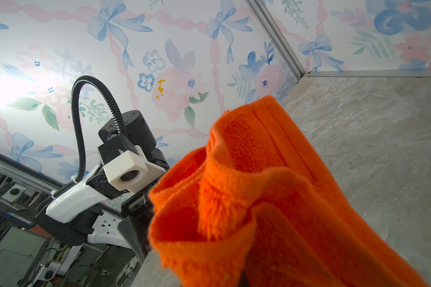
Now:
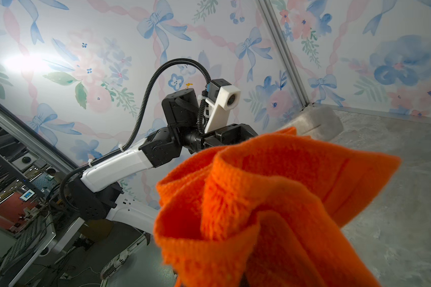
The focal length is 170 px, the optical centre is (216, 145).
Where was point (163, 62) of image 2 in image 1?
[126, 63]
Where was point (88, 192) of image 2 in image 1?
[58, 223]
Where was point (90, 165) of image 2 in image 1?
[53, 197]
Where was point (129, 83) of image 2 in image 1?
[96, 94]
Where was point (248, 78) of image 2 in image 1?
[228, 59]
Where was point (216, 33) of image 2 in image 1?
[180, 15]
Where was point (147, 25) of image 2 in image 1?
[99, 25]
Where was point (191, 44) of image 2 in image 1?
[154, 35]
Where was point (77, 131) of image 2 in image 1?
[57, 154]
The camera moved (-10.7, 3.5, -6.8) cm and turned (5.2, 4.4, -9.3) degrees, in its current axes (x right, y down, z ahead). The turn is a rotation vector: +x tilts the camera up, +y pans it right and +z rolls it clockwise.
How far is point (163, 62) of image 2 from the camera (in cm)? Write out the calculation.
Match in image 1: (126, 63)
Lens distortion: small, but non-square pixels can throw off triangulation
Depth ≈ 65.4 cm
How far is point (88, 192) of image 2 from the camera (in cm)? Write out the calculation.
Match in image 1: (58, 223)
Lens distortion: small, but non-square pixels can throw off triangulation
Depth ≈ 41.2 cm
